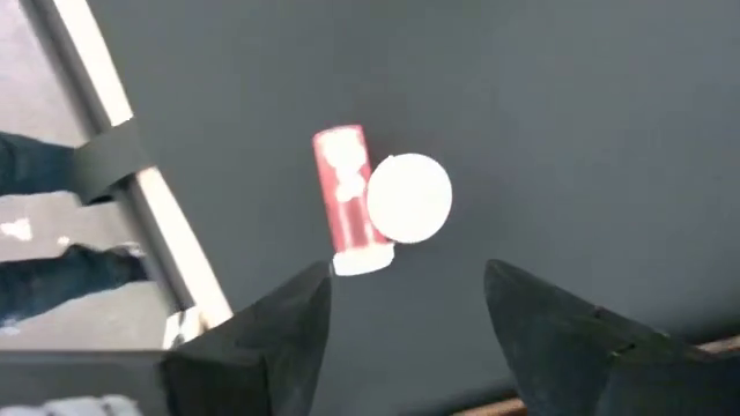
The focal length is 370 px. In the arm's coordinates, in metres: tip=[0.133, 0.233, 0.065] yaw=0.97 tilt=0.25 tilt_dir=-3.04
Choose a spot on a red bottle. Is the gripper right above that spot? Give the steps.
Red bottle: at (363, 249)
Where the gripper would land: (418, 221)
Offset right in the picture ≈ -0.021 m
Offset up in the picture ≈ -0.006 m
Picture right, in the arm's axes = (cos(yaw), sin(yaw)) = (cos(0.97), sin(0.97)) = (0.565, 0.825)
Picture up, in the arm's axes = (-sin(yaw), cos(yaw)) = (-0.825, 0.565)
Move = offset right × picture right + offset up × picture up = -0.021 × (0.565, 0.825) + (-0.006) × (-0.825, 0.565) = (-0.007, -0.021) m
New position = tip + move = (0.133, 0.233) + (-0.007, -0.021) = (0.126, 0.212) m
Distance to move = √((-0.007)² + (-0.021)²) = 0.022 m
Lined up (within 0.02 m)? 0.022 ≥ 0.02, so no
